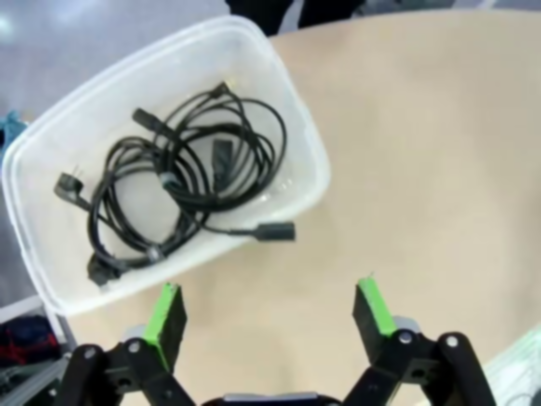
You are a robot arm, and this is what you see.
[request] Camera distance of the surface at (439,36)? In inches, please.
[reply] Estimated at 14.9 inches.
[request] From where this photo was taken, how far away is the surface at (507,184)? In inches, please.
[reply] Looks like 15.0 inches.
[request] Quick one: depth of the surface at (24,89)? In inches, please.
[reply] The camera is 49.1 inches from the surface at (24,89).
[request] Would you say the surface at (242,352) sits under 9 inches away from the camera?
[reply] no
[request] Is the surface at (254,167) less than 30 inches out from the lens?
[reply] yes
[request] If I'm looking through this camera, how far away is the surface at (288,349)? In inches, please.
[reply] The surface at (288,349) sits about 14.8 inches away.
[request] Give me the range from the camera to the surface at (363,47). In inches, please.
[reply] Somewhere near 14.8 inches.
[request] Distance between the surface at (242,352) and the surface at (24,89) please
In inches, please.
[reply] The distance is about 72.3 inches.
